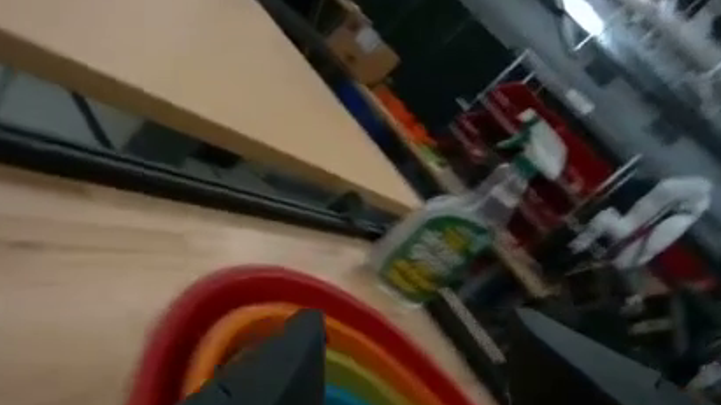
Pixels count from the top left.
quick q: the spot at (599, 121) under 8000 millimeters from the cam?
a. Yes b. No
a
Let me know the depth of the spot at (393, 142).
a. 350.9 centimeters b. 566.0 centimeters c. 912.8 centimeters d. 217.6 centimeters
a
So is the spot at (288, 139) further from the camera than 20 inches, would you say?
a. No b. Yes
b
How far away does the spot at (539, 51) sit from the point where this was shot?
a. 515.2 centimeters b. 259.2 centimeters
a
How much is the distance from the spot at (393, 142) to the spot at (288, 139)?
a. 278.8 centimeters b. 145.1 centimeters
a
